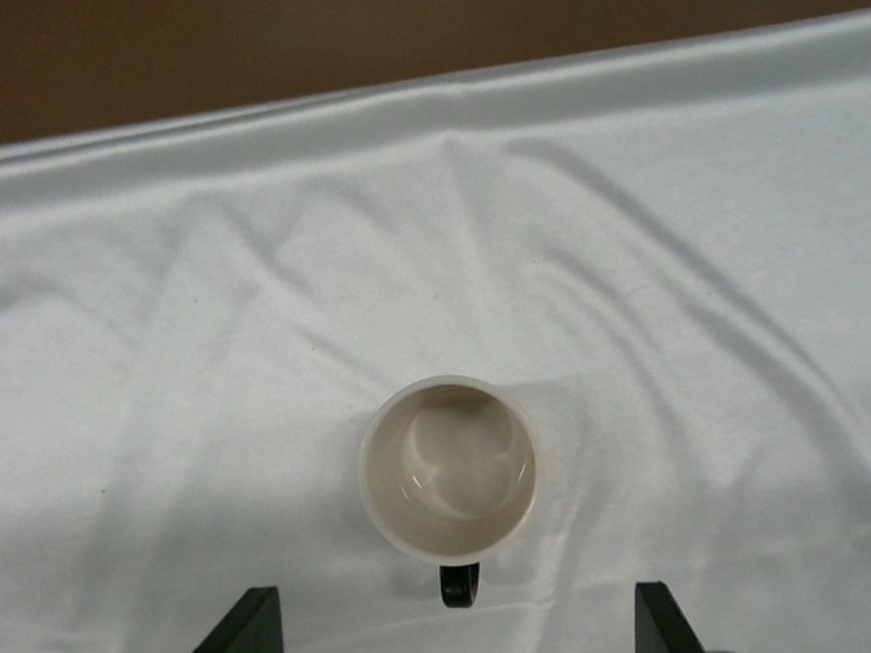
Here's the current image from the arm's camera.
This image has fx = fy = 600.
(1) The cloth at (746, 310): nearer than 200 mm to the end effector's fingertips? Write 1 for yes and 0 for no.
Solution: 0
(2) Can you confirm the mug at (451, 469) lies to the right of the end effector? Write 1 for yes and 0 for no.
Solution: 0
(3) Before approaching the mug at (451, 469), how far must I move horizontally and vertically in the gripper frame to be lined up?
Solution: 18 mm to the left, then 26 mm down
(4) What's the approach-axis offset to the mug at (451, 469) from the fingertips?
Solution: roughly 218 mm
